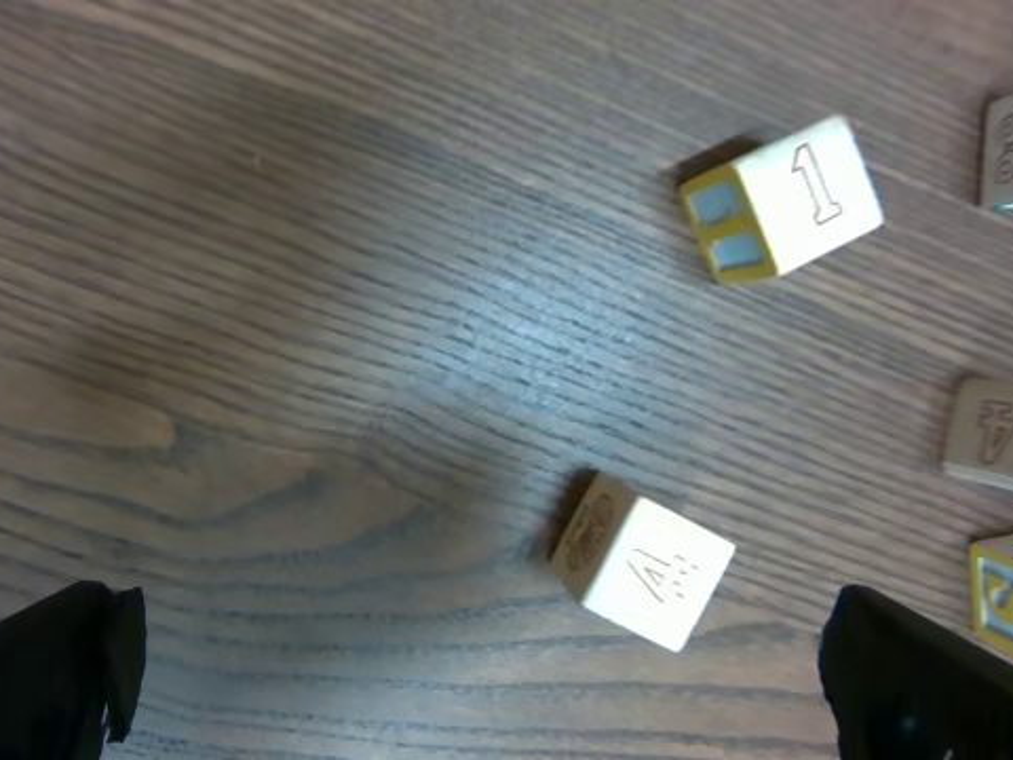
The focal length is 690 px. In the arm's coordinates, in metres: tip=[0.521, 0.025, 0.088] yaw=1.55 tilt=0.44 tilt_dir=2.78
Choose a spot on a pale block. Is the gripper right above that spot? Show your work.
Pale block: at (638, 560)
Spot straight below the gripper: (401, 492)
Offset right in the image ≈ 0.054 m
Offset up in the image ≈ -0.011 m
Image right, in the arm's axes = (cos(yaw), sin(yaw)) = (cos(1.55), sin(1.55)) = (0.021, 1.000)
Image up, in the arm's axes = (-sin(yaw), cos(yaw)) = (-1.000, 0.021)
Move = offset right × image right + offset up × image up = 0.054 × (0.021, 1.000) + (-0.011) × (-1.000, 0.021) = (0.012, 0.054) m
New position = tip + move = (0.521, 0.025) + (0.012, 0.054) = (0.533, 0.079) m
Distance to move = √(0.012² + 0.054²) = 0.055 m
Lined up (within 0.02 m)? 0.055 ≥ 0.02, so no
